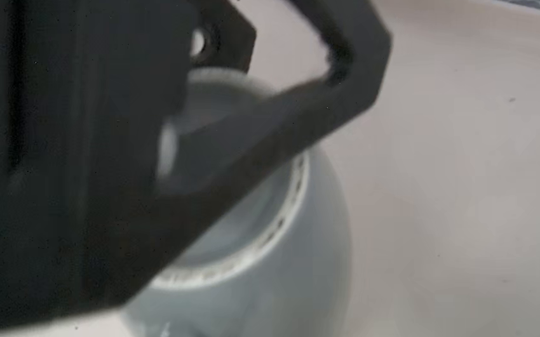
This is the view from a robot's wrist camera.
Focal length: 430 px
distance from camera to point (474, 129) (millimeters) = 209
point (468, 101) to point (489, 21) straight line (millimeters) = 42
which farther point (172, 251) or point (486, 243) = point (486, 243)
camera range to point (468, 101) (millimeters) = 216
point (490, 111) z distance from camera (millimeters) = 213
